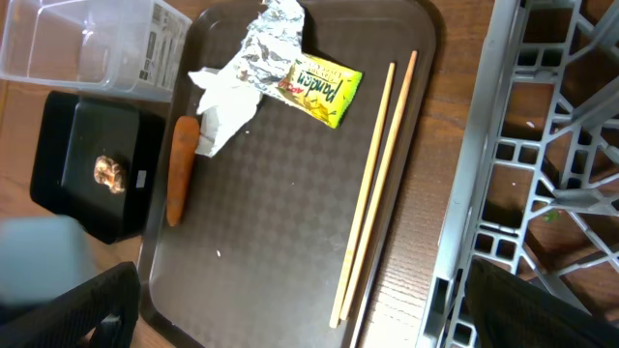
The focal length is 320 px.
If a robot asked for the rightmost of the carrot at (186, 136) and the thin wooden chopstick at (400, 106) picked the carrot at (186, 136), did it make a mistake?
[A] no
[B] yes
[B]
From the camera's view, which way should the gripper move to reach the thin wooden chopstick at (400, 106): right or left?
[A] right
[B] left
[A]
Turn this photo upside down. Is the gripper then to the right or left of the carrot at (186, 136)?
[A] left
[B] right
[A]
